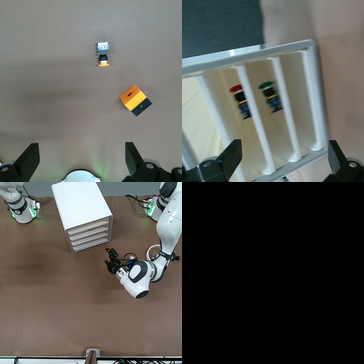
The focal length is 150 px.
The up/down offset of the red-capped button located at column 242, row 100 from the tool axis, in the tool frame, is 3.1 cm up.
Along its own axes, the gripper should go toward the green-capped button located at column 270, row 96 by 4.8 cm to the left and 3.6 cm up.
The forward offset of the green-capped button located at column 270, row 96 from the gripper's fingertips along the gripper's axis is 19.9 cm.
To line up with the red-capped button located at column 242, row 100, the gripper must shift left.
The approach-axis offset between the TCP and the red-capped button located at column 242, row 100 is 16.1 cm.
